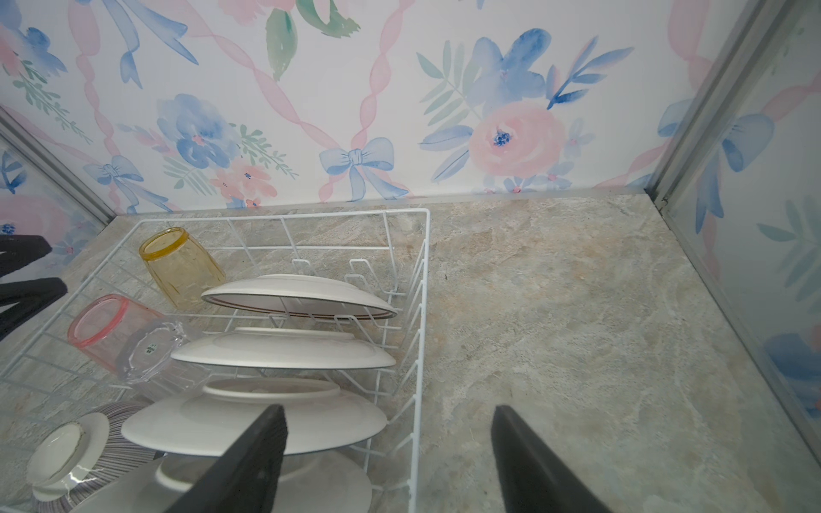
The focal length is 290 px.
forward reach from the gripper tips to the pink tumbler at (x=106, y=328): 7.6in.
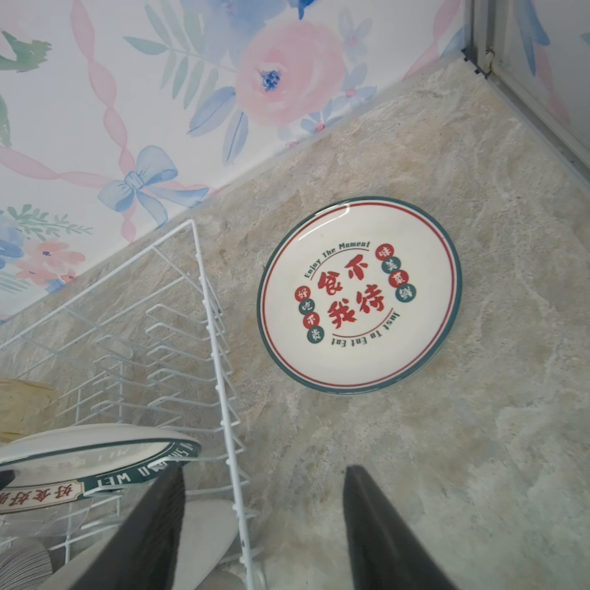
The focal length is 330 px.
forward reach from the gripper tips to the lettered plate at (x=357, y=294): 9.3in.
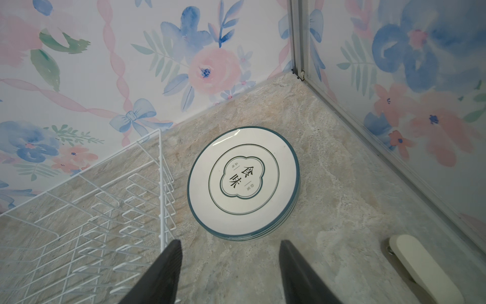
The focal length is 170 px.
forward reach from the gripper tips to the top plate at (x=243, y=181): 7.3in.
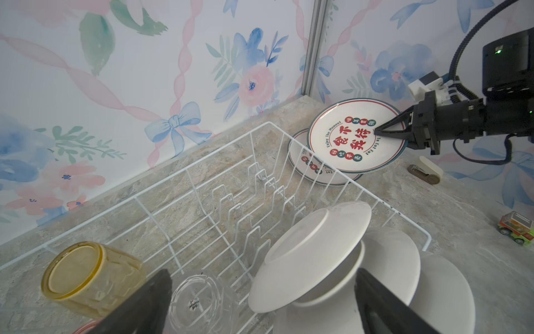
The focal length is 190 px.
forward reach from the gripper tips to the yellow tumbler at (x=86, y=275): 3.5in.
